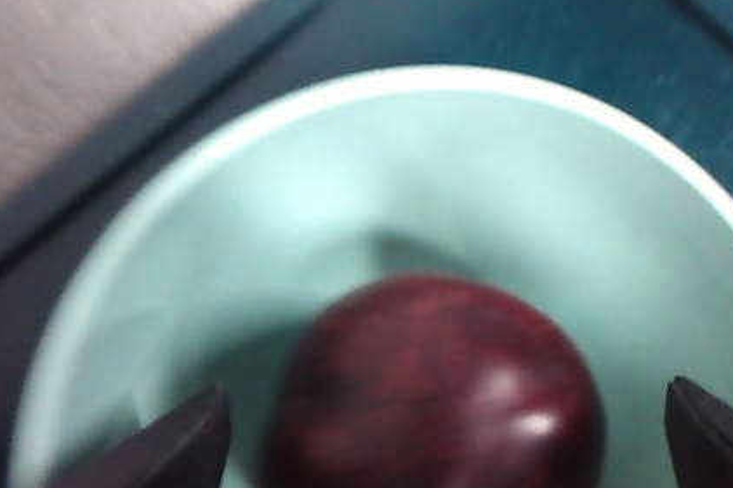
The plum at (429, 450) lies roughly 0.011 m from the fingertips.
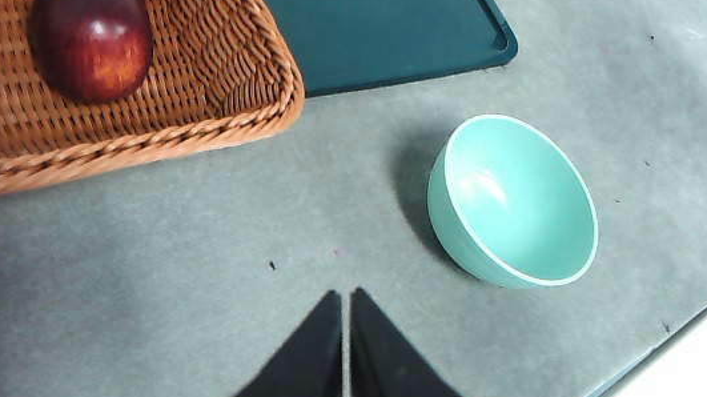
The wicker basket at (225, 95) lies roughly 0.262 m from the fingertips.
